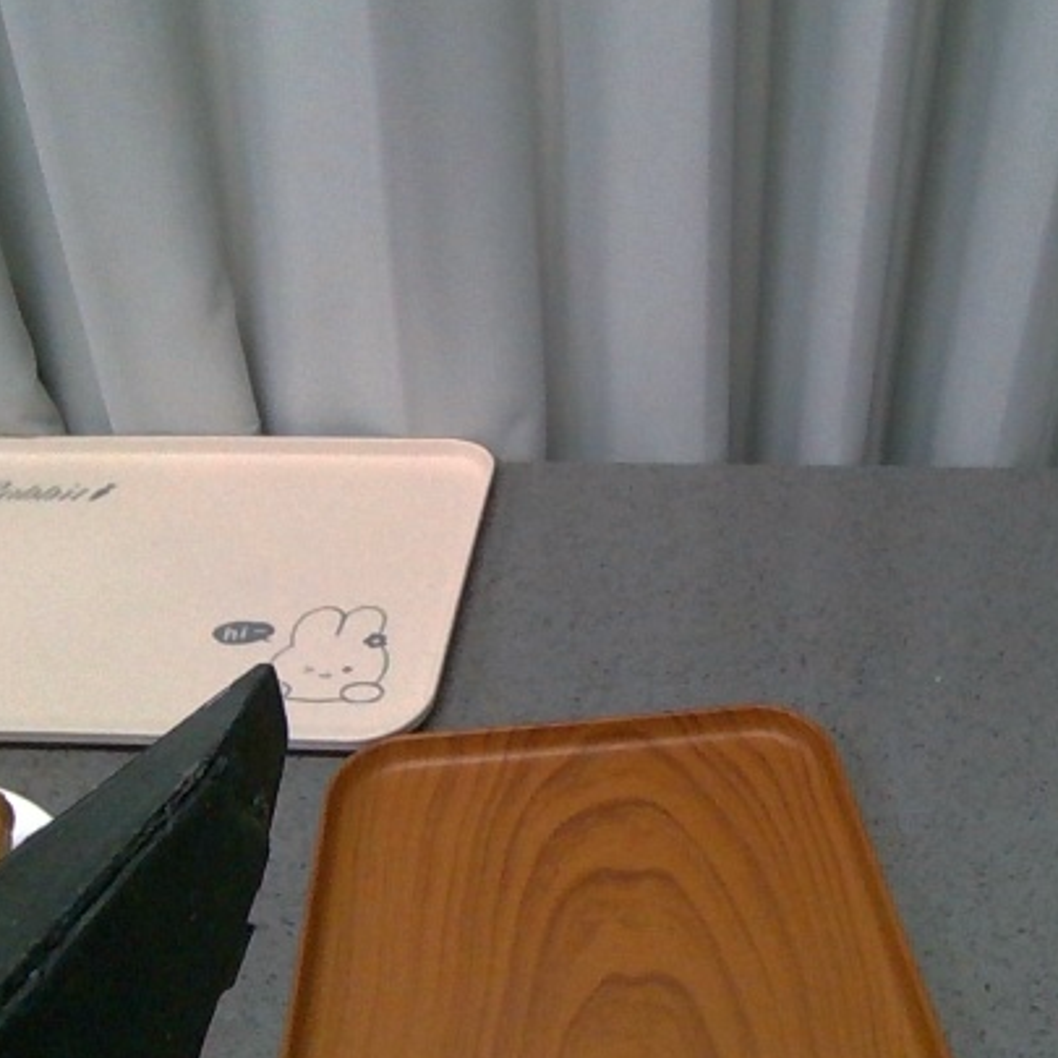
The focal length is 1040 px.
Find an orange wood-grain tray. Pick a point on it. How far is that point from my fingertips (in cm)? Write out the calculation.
Where the fingertips would meet: at (694, 690), depth ≈ 10.0 cm
Orange wood-grain tray: at (649, 894), depth ≈ 39.9 cm
Forward = object depth − fingertip depth = 39.9 − 10.0 = 29.9 cm
Right of the fingertips ≈ 0.6 cm
Down from the fingertips ≈ 14.6 cm
Straight-line distance = √(forward² + right² + down²) = √(29.9² + 0.6² + 14.6²) = 33.3 cm
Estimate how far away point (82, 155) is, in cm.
57.3
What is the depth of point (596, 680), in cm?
50.7
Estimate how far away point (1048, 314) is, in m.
0.642
